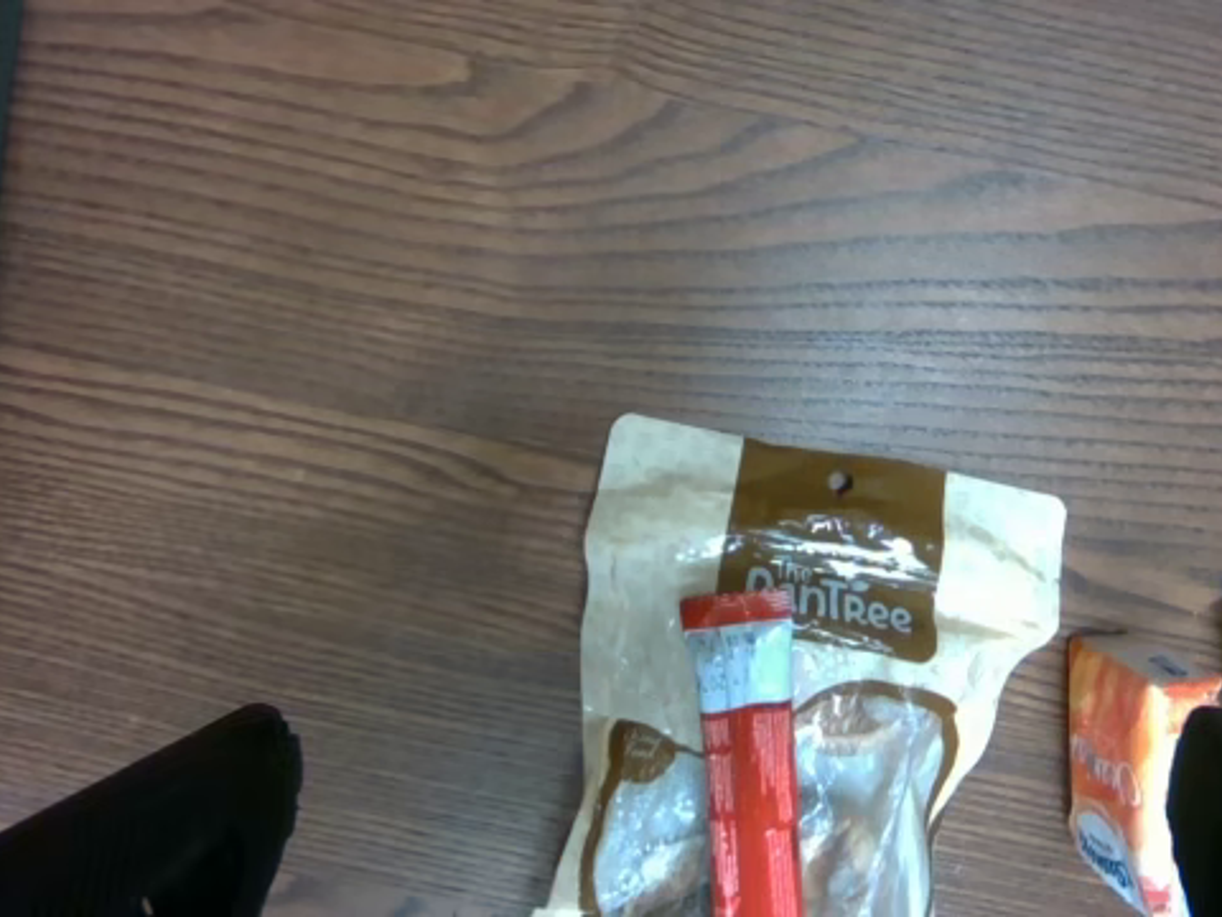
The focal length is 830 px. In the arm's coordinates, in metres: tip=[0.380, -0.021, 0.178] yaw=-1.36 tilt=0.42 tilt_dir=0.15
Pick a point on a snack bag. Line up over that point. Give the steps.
Snack bag: pixel (910, 551)
Spot straight below the gripper: (707, 550)
Gap right in the picture ≈ 0.065 m
Gap up in the picture ≈ -0.002 m
Picture right, in the arm's axes = (cos(yaw), sin(yaw)) = (cos(-1.36), sin(-1.36)) = (0.209, -0.978)
Picture up, in the arm's axes = (-sin(yaw), cos(yaw)) = (0.978, 0.209)
Move = gap right × picture right + gap up × picture up = 0.065 × (0.209, -0.978) + (-0.002) × (0.978, 0.209) = (0.012, -0.064) m
Goal = tip + move = (0.380, -0.021) + (0.012, -0.064) = (0.392, -0.085) m
Length of the move = √(0.012² + (-0.064)²) = 0.065 m
Lined up before moving (within 0.02 m)? 0.065 ≥ 0.02, so no
